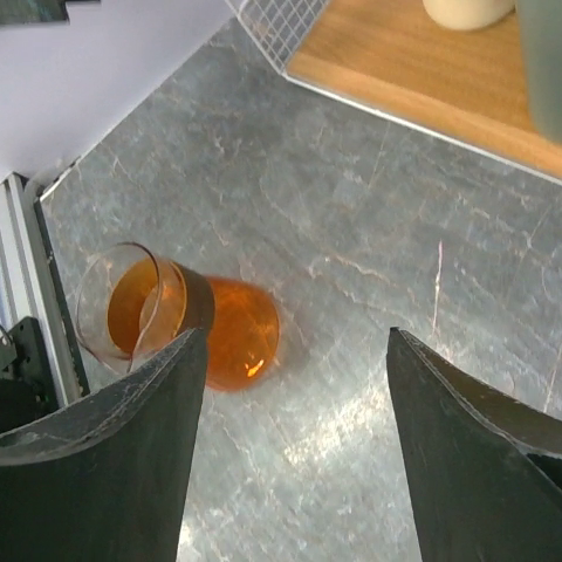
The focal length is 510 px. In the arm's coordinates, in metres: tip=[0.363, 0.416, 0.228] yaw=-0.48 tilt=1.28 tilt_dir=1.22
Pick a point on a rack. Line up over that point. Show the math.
Rack: at (440, 82)
Going straight down, the gripper lands at: (434, 413)
Gap right in the picture ~ 0.035 m
Gap up in the picture ~ 0.237 m
Picture right, in the arm's axes = (cos(yaw), sin(yaw)) = (cos(-0.48), sin(-0.48)) = (0.887, -0.462)
Picture up, in the arm's axes = (-sin(yaw), cos(yaw)) = (0.462, 0.887)
Move = gap right * picture right + gap up * picture up = 0.035 * (0.887, -0.462) + 0.237 * (0.462, 0.887) = (0.141, 0.194) m
New position = tip + move = (0.363, 0.416) + (0.141, 0.194) = (0.504, 0.610) m
Length of the move = sqrt(0.141**2 + 0.194**2) = 0.240 m
Lined up before moving (within 0.02 m)? 0.240 >= 0.02, so no
